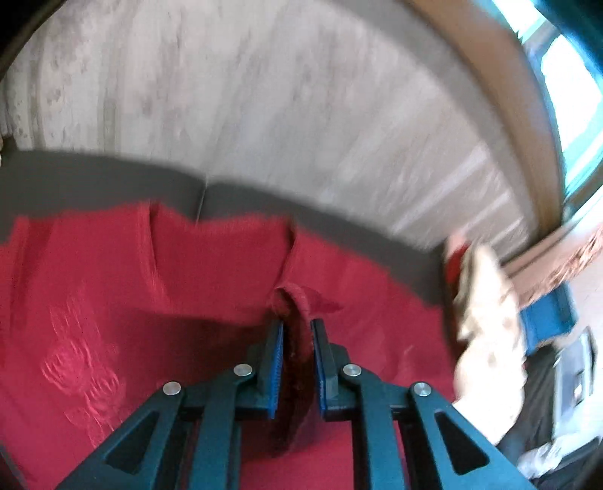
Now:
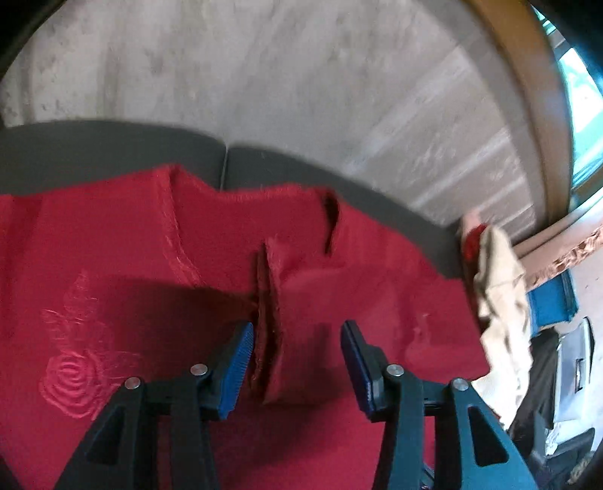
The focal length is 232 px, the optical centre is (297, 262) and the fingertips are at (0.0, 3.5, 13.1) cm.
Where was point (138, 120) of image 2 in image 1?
[132, 155]
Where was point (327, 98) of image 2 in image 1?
[296, 133]
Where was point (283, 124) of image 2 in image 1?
[257, 160]
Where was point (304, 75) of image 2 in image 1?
[272, 112]
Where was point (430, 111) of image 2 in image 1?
[399, 136]
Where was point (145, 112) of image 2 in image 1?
[139, 148]
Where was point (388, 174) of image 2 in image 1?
[364, 201]
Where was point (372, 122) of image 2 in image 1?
[341, 152]
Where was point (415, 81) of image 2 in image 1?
[380, 107]
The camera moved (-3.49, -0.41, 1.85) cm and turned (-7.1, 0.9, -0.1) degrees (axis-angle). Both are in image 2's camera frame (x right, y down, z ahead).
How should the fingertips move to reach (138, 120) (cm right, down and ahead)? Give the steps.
In image 1: (132, 155)
Lens distortion: too large to triangulate
Estimated depth ≈ 17.5 cm
Right of the camera ≈ -17.6 cm
Down from the camera ≈ -15.8 cm
Offset = (right, down, depth) − fingertips = (-17.6, -15.8, 17.5) − (0.0, 3.5, 13.1) = (-17.6, -19.3, 4.4) cm
Between the fingers? no
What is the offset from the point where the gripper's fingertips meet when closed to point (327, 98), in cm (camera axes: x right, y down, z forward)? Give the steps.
In image 1: (296, 133)
Lens distortion: too large to triangulate
Estimated depth ≈ 18.8 cm
Right of the camera ≈ 3.0 cm
Down from the camera ≈ -16.4 cm
Offset = (right, down, depth) − fingertips = (3.0, -16.4, 18.8) − (0.0, 3.5, 13.1) = (3.0, -19.9, 5.7) cm
Between the fingers? no
